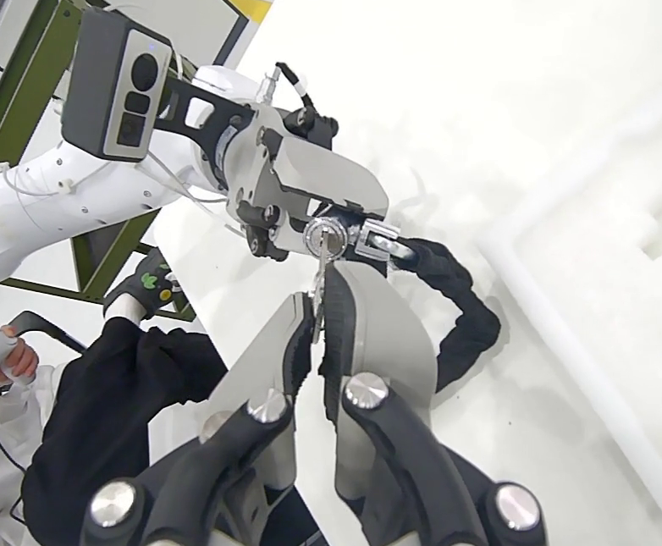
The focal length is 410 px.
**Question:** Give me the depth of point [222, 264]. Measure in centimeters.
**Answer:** 52.7 centimeters

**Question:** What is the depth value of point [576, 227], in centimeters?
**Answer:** 24.3 centimeters

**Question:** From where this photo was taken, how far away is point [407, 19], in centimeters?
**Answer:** 40.9 centimeters

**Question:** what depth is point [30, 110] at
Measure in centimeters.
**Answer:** 77.3 centimeters

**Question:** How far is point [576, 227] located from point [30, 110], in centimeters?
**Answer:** 94.9 centimeters

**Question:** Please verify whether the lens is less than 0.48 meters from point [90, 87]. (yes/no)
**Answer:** Yes

